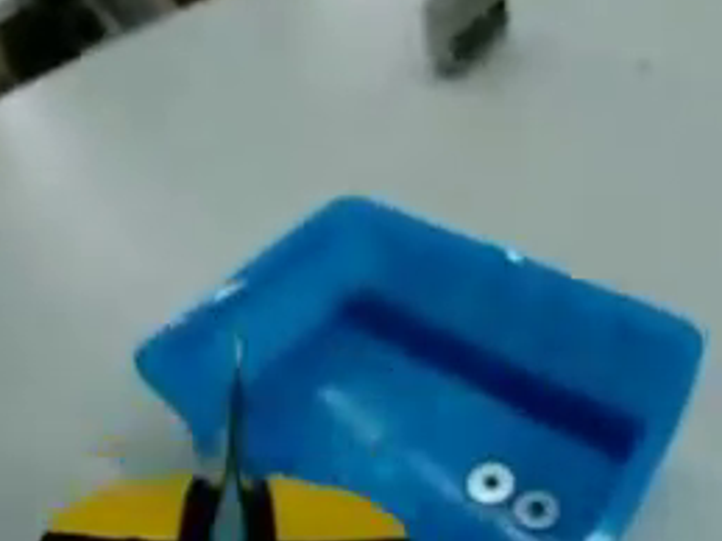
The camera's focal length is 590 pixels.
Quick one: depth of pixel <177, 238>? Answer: Around 35.2 cm
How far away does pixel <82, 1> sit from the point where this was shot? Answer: Around 199.5 cm
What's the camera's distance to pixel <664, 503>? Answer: Around 18.9 cm
